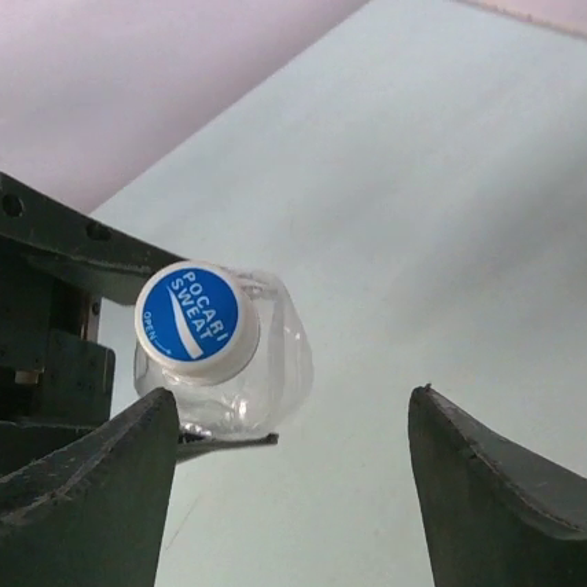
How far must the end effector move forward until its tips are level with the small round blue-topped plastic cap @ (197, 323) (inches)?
~0.5 inches
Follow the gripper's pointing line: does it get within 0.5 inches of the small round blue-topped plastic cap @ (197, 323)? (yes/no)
no
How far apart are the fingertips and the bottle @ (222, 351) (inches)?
~0.8 inches
